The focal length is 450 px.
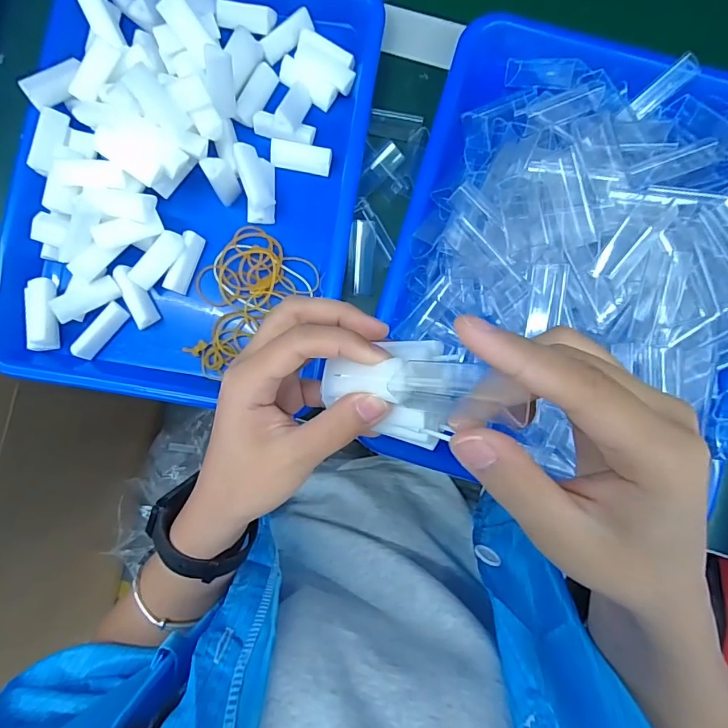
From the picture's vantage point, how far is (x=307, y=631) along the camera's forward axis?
0.844ft

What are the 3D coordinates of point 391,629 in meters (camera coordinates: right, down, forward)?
(0.015, 0.159, 0.282)

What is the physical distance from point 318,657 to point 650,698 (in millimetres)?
170

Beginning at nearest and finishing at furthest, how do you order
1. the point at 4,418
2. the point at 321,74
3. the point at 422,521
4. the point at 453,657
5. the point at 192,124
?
the point at 453,657
the point at 192,124
the point at 321,74
the point at 422,521
the point at 4,418

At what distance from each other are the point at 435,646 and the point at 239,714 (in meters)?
0.118

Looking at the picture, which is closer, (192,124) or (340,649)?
(340,649)

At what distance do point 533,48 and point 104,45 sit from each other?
12.43 inches

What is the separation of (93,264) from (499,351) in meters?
0.298

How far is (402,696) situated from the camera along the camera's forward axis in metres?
0.231

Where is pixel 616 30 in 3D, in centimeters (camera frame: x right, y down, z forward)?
(42.6, -57.2, 77.7)

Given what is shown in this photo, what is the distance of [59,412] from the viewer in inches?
23.69

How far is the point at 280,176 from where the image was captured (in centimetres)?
34.2

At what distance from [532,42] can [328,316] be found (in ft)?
0.938

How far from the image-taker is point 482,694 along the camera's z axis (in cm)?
23.6

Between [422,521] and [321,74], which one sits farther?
[422,521]

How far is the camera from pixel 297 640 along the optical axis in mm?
249

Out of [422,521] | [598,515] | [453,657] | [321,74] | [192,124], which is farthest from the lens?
[422,521]

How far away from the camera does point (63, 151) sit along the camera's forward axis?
31.3cm

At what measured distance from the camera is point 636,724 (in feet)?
0.752

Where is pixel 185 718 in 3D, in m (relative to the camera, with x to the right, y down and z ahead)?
(-0.074, 0.144, 0.187)

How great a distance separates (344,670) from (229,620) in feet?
0.214

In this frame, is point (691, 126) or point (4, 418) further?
point (4, 418)

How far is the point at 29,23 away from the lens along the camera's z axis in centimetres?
36.0
